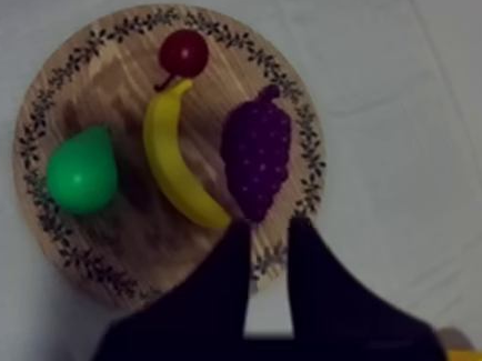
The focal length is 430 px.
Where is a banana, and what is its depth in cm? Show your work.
Location: (182, 189)
Edges: (161, 93), (199, 223)
Size in the image = sqrt((199 - 161)^2 + (223 - 93)^2) = 135 px
Actual size ≈ 12.2 cm
Depth = focal length * actual size / size in the image = 430 * 12.2 / 135 = 38.9 cm
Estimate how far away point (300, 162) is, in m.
0.43
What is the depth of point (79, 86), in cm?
36.9
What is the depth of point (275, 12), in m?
0.46
